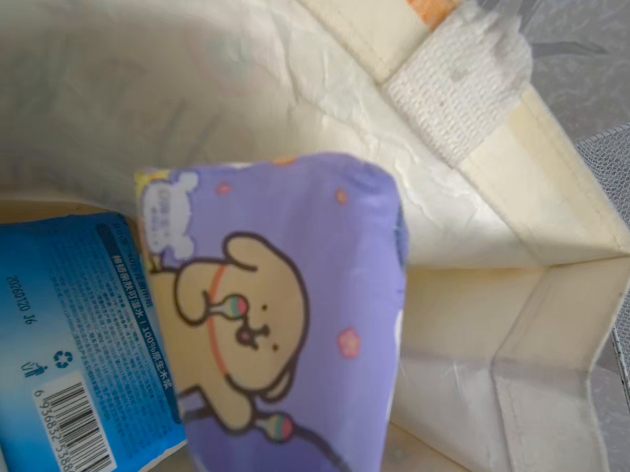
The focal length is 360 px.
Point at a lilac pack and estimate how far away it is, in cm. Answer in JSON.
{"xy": [273, 245], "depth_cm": 6.1}
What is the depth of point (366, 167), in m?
0.063
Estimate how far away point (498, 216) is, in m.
0.128
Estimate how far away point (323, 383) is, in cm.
5.9
